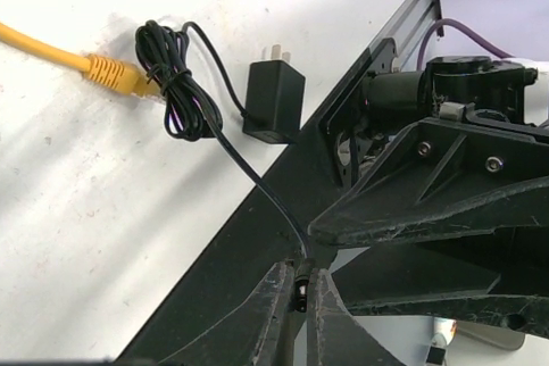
**In image coordinates where x increases rightward, what sign, negative or positive, does the horizontal displacement from the loose yellow plug at (107, 72) to the wall plug at (272, 100) have?**
positive

**For a grab at the centre of this view, which way should the robot correct to get the loose yellow plug at (107, 72), left or right?**
left

